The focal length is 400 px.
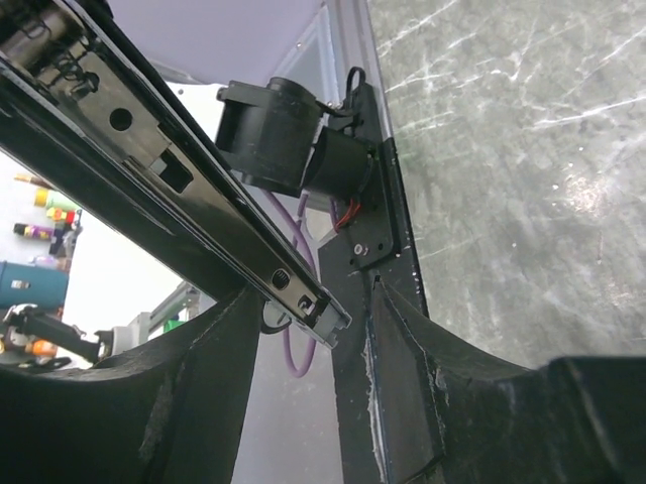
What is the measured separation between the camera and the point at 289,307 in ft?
0.483

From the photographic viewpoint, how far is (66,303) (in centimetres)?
200.0

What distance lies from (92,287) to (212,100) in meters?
1.838

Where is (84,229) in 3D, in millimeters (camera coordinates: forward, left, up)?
(2116, 1324, 57)

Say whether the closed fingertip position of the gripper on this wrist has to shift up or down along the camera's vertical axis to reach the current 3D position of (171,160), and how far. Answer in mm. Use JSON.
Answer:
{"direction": "up", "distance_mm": 41}

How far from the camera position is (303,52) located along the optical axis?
569 millimetres

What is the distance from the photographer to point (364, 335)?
1.171 feet

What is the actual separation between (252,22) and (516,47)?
40.6cm

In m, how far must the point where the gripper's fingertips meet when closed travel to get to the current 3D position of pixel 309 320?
0.014

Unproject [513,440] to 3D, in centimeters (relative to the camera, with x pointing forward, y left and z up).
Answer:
(4.1, -1.9, -2.1)

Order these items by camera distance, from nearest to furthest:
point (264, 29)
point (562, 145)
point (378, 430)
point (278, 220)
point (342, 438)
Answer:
point (562, 145)
point (378, 430)
point (342, 438)
point (278, 220)
point (264, 29)

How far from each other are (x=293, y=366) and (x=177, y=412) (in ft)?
1.266

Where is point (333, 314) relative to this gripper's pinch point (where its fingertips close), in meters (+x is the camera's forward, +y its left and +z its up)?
(0.011, -0.007, -0.011)

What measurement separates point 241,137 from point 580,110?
233 mm

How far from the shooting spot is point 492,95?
30.1 cm

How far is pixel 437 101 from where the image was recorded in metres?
0.346

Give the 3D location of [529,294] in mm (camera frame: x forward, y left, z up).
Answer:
(250, -126, -35)

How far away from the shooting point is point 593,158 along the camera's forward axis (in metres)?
0.235

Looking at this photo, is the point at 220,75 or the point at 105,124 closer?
the point at 105,124

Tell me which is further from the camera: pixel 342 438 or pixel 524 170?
pixel 342 438

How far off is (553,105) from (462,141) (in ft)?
0.230

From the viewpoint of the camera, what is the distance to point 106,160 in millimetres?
109

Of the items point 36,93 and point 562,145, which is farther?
point 562,145

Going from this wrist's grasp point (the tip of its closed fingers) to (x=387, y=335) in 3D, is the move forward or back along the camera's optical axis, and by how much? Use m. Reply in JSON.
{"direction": "back", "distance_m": 0.041}

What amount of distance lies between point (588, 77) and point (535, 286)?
135 millimetres

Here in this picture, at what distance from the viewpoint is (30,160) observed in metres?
0.102

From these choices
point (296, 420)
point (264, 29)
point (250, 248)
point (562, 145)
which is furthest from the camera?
point (264, 29)
